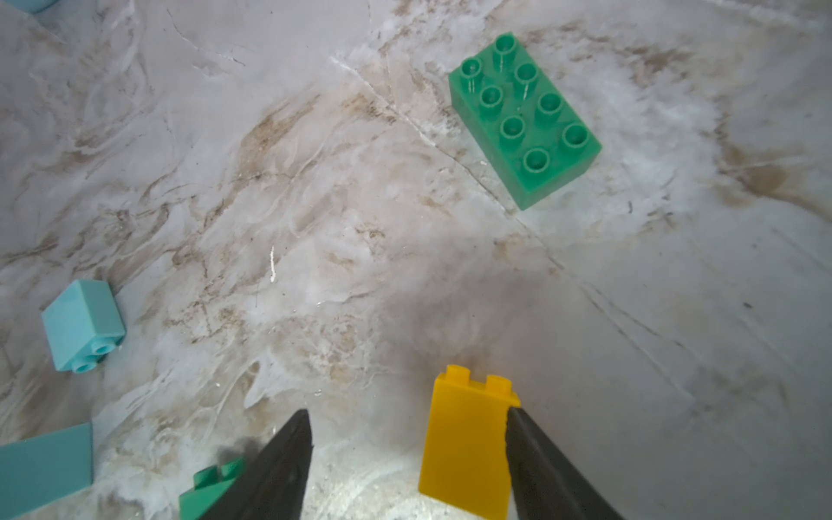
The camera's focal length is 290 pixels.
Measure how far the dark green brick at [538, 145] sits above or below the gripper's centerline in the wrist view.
Approximately 74 mm up.
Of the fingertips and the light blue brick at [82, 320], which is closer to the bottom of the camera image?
The fingertips are closer to the bottom edge than the light blue brick at [82, 320].
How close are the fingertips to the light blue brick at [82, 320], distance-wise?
The fingertips are 198 mm from the light blue brick at [82, 320].
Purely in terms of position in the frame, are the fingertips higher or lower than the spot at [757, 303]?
The fingertips are lower in the frame.
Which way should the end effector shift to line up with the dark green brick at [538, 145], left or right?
I'm going with right.
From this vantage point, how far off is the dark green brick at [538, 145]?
Estimated at 115 mm.
